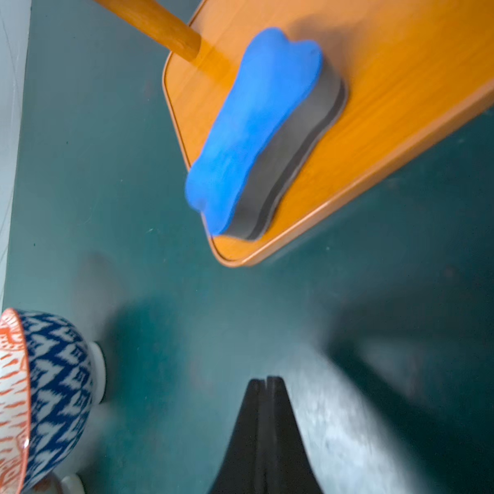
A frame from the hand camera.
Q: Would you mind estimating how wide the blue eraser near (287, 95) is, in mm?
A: 38
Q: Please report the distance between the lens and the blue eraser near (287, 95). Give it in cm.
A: 9.2
